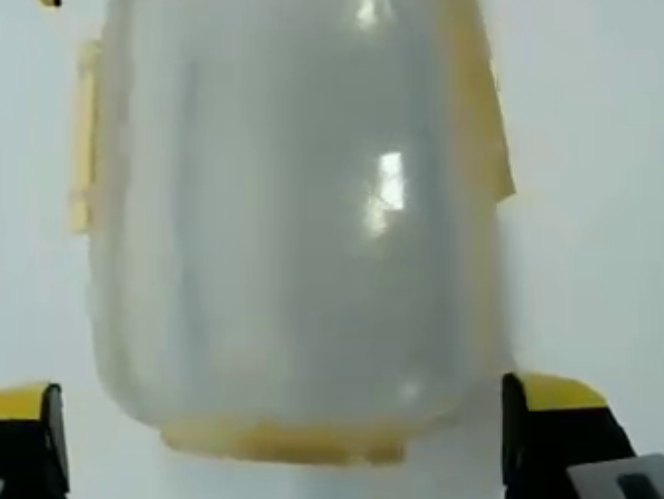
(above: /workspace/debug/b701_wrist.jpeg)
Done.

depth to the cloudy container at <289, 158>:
16.8 cm.
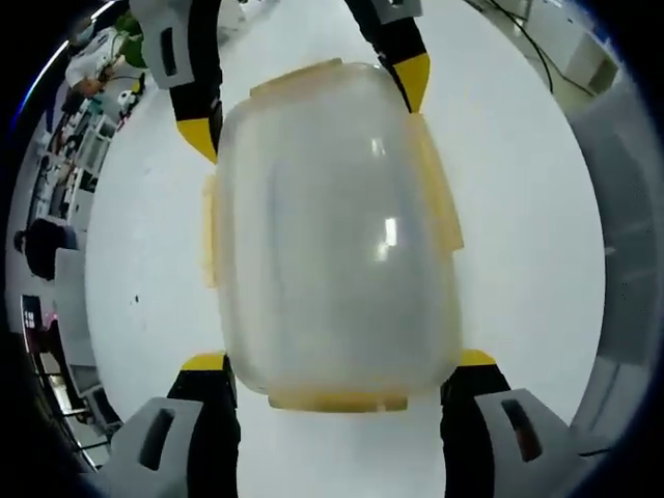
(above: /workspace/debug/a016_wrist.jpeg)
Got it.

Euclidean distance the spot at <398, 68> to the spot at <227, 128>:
10.9 cm.
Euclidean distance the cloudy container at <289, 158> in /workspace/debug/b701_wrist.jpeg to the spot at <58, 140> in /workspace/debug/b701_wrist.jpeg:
13.1 cm.
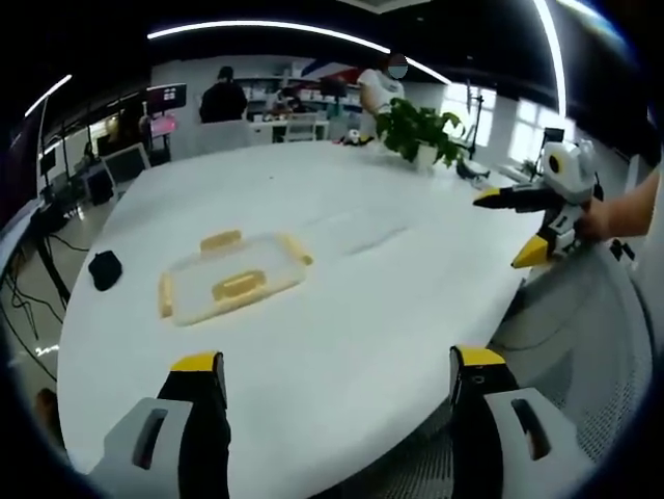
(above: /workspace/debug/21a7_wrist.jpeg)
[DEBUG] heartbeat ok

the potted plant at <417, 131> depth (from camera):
69.0 cm.
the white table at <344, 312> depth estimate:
23.0 cm.
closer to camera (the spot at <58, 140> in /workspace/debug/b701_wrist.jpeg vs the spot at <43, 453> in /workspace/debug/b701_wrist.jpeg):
The spot at <43, 453> in /workspace/debug/b701_wrist.jpeg.
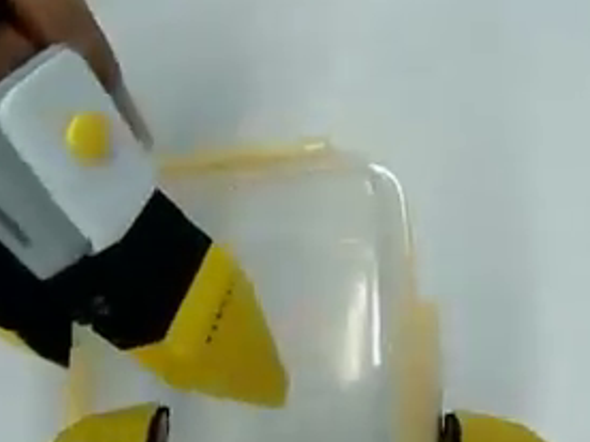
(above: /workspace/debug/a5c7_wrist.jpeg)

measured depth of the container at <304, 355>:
19.9 cm.
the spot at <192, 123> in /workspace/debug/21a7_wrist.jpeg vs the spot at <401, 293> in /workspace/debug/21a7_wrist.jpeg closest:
The spot at <401, 293> in /workspace/debug/21a7_wrist.jpeg.
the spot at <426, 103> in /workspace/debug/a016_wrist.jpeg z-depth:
15.2 cm.
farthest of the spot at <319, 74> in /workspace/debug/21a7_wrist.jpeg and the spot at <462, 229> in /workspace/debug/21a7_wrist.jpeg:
The spot at <319, 74> in /workspace/debug/21a7_wrist.jpeg.
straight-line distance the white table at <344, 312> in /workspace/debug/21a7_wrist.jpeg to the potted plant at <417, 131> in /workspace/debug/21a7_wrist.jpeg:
74.0 cm.
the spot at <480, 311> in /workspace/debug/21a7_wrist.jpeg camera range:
23.9 cm.
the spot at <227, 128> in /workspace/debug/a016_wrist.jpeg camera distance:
11.4 cm.
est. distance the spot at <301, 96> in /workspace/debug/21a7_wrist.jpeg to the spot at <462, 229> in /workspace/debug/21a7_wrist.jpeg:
523.3 cm.
